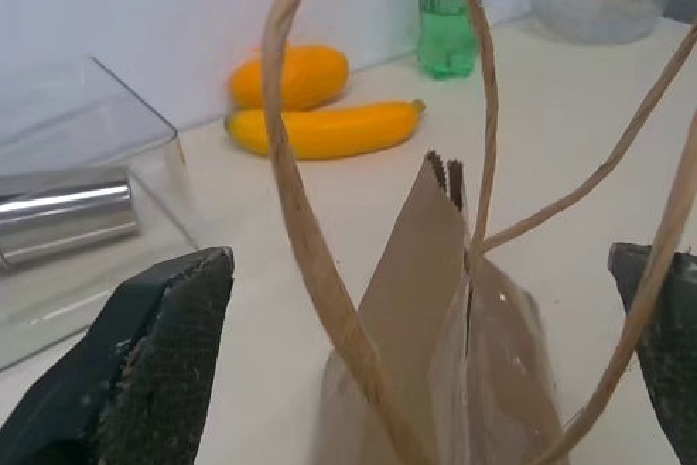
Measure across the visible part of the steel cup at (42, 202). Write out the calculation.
True size ≈ 5.3 cm
Endpoints: (37, 172), (52, 254)
Apparent size = sqrt((52 - 37)^2 + (254 - 172)^2) = 83 px
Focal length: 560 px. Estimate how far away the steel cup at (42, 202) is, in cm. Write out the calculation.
Distance from the camera = focal length * true size / apparent size = 560 * 5.3 / 83 = 35.8 cm
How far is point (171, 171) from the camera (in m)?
0.446
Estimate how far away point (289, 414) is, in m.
0.267
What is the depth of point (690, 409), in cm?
7.8
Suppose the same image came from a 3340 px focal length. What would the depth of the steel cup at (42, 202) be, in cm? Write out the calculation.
Distance from the camera = focal length * true size / apparent size = 3340 * 5.3 / 83 = 213.3 cm
